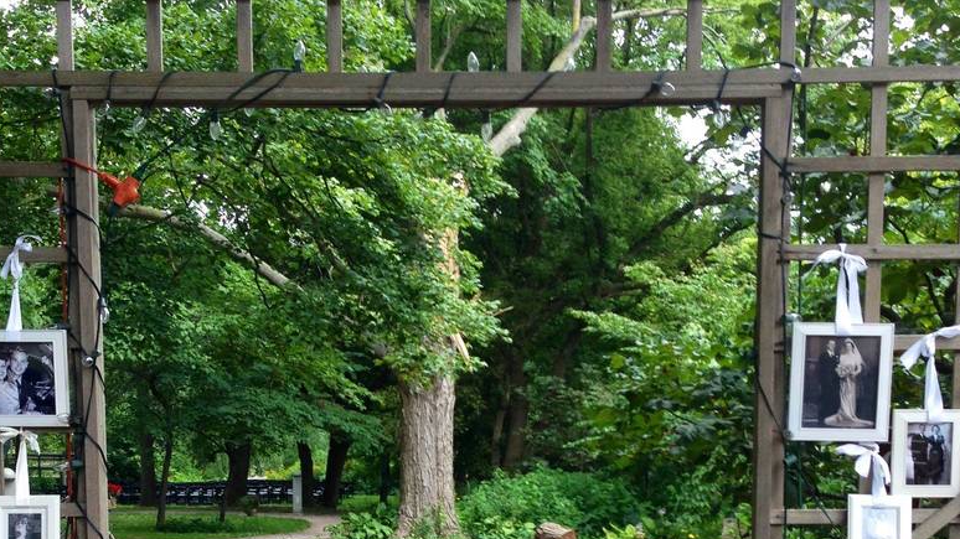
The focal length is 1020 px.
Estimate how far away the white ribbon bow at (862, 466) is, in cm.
265.2
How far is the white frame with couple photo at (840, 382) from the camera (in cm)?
264.5
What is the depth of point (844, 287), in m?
2.656
